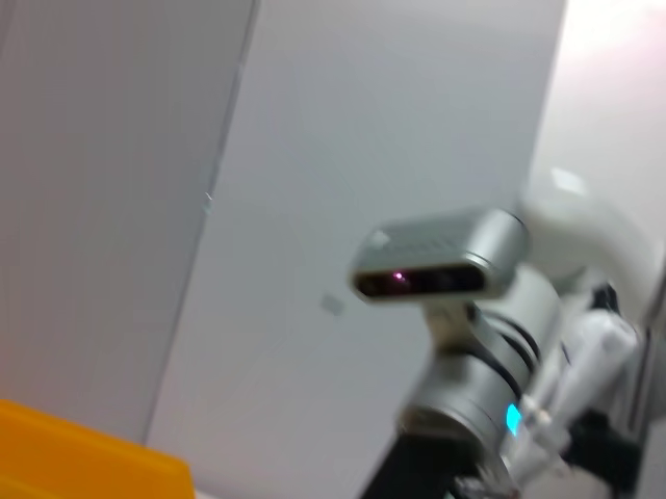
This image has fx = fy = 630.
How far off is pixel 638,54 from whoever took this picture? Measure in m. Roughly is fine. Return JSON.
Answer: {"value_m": 2.00}
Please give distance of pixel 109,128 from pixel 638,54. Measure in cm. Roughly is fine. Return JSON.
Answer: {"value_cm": 189}
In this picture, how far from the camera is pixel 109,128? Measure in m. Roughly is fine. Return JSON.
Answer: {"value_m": 0.61}
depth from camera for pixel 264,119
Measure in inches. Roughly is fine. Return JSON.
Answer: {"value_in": 34}
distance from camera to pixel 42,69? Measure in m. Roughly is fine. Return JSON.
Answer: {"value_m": 0.51}
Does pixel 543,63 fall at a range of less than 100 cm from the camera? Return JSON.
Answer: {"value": true}
